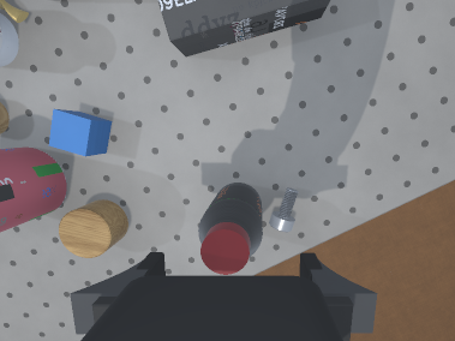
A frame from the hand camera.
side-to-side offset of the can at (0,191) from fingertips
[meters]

left: 0.169 m

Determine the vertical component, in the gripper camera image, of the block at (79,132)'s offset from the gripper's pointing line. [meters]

up: 0.075 m

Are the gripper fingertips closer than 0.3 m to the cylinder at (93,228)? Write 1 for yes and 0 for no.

1

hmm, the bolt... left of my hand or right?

right

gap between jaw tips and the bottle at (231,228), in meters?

0.021 m

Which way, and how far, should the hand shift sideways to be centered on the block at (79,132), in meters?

left: 0.130 m

